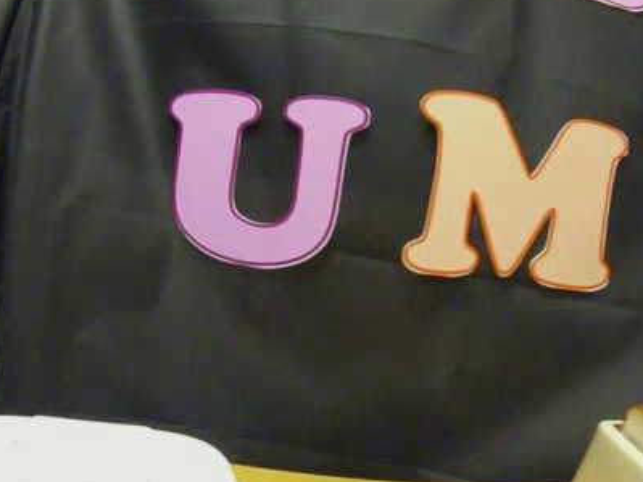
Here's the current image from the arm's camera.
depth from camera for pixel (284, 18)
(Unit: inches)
28.0 in
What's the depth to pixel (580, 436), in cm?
70.7 cm
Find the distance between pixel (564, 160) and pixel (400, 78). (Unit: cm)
26.5 cm
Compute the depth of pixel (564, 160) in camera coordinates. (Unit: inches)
26.5 in
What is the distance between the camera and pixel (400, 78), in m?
0.690 m
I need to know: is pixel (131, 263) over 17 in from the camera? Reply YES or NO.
YES
